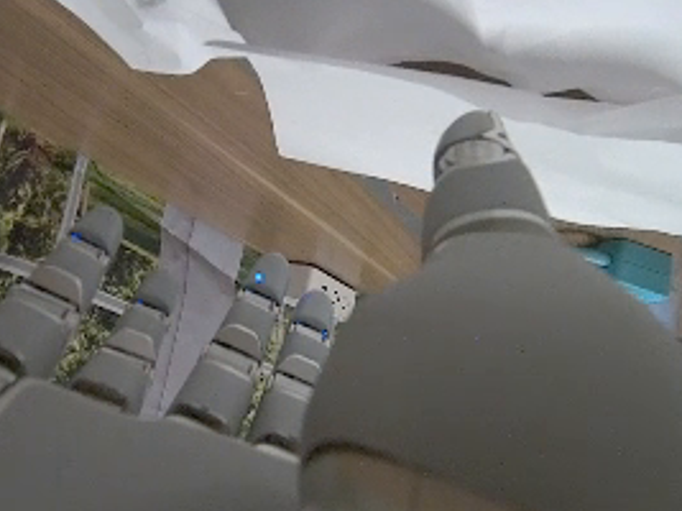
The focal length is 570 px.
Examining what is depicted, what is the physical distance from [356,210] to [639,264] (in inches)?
8.11

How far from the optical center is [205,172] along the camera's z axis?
0.46 metres

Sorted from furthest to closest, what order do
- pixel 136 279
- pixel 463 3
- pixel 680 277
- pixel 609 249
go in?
1. pixel 136 279
2. pixel 680 277
3. pixel 609 249
4. pixel 463 3

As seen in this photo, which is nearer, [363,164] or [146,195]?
[363,164]

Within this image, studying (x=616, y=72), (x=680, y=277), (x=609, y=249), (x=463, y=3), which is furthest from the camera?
(x=680, y=277)

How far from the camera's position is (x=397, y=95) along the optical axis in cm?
27.3

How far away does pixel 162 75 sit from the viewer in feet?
1.03

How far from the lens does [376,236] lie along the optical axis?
54.8 centimetres

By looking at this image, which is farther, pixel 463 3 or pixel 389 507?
pixel 463 3

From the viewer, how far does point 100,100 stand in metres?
0.36

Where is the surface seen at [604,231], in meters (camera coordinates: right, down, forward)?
(0.177, -0.014, 0.418)

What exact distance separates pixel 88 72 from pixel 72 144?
15.7 centimetres

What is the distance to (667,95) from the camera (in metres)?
0.21

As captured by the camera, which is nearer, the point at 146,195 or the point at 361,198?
the point at 361,198

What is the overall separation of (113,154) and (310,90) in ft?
0.84

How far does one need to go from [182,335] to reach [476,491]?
1.964ft

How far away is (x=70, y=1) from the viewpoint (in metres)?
0.26

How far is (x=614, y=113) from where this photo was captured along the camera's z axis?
0.679ft

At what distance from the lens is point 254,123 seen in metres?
0.35

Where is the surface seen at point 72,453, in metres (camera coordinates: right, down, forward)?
(-0.031, 0.021, 0.062)

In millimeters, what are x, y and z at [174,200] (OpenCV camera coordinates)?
(-174, -52, 572)

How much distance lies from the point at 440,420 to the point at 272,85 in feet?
0.87

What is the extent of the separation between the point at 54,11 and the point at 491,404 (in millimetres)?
298
